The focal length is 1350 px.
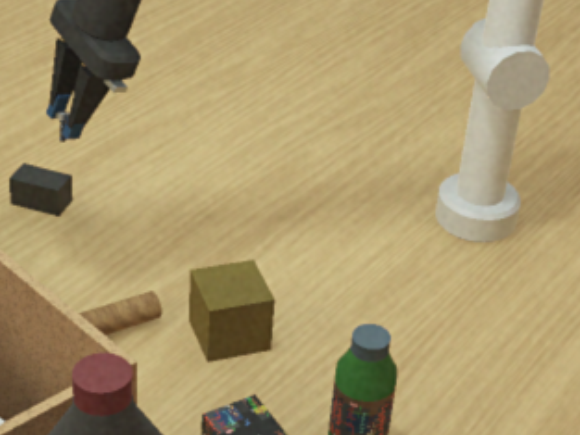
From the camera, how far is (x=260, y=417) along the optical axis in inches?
41.80

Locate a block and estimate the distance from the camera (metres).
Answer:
(41, 189), 1.307 metres

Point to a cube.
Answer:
(230, 310)

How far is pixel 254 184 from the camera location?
4.550 feet

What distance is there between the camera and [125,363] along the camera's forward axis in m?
0.70

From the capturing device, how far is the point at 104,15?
1083 millimetres

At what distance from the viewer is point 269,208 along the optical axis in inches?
53.33

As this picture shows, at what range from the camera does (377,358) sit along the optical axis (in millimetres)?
1029

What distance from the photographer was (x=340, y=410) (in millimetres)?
1059
